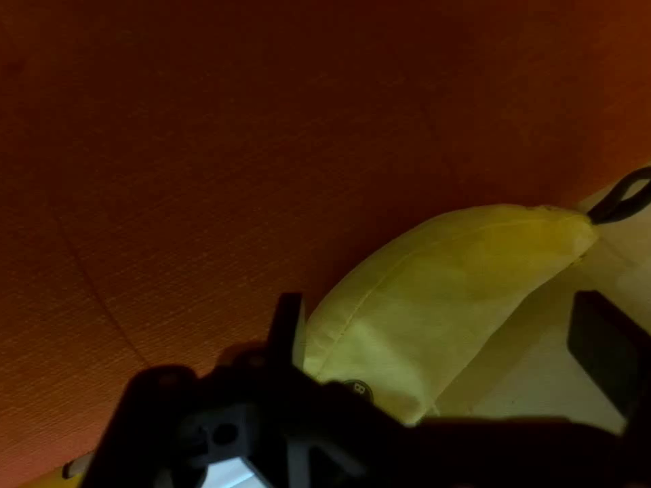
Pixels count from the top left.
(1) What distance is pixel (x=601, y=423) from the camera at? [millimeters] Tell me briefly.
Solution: The camera is separated from pixel (x=601, y=423) by 246 mm.
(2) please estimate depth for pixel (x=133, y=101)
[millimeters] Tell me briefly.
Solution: The camera is separated from pixel (x=133, y=101) by 263 mm.
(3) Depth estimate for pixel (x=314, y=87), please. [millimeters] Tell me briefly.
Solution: Pixel (x=314, y=87) sits 246 mm from the camera.
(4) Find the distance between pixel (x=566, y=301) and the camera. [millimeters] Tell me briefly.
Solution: In this image, the depth of pixel (x=566, y=301) is roughly 279 mm.
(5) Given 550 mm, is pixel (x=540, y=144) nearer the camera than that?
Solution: yes
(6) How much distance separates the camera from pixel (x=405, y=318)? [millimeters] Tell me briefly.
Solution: Looking through the camera, pixel (x=405, y=318) is about 220 mm away.
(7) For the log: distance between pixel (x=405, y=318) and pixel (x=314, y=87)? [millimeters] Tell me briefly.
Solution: A straight line from pixel (x=405, y=318) to pixel (x=314, y=87) would be 121 mm long.
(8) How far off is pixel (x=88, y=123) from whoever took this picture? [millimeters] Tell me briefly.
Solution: The estimated depth of pixel (x=88, y=123) from the camera is 264 mm.
